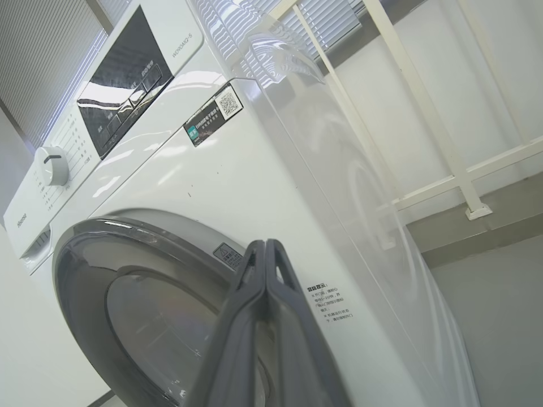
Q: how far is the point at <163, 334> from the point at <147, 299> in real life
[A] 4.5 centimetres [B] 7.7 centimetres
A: B
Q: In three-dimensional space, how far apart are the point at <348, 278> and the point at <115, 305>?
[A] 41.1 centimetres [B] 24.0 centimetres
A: A
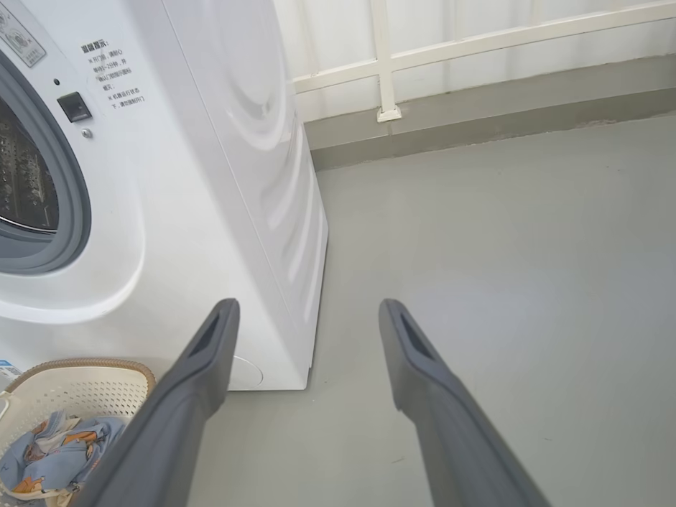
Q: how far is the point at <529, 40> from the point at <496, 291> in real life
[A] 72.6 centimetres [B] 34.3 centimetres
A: A
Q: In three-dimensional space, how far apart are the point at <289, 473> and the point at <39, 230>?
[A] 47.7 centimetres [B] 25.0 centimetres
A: A
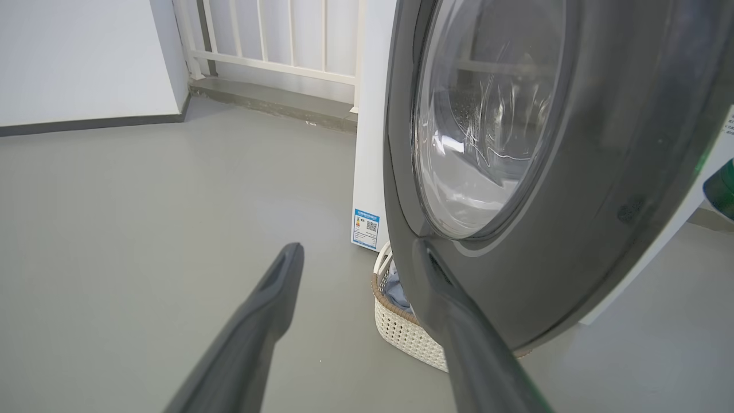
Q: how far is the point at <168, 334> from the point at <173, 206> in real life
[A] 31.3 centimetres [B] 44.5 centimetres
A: B
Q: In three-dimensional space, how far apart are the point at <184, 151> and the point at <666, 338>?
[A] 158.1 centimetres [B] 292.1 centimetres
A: A
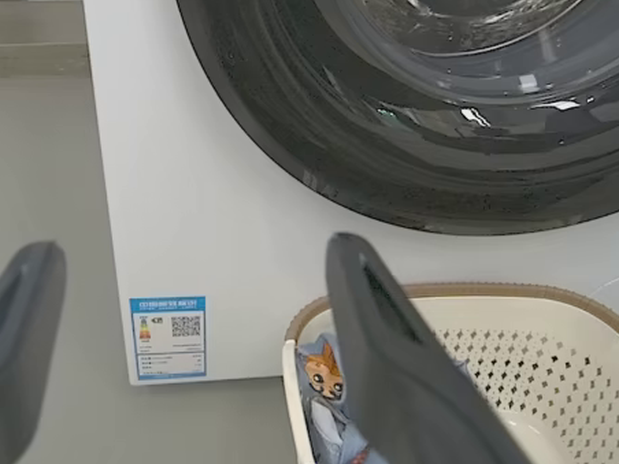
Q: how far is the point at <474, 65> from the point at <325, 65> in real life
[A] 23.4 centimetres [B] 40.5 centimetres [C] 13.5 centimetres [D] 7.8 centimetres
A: C
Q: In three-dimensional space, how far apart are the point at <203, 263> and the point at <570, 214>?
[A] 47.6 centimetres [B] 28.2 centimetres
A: B
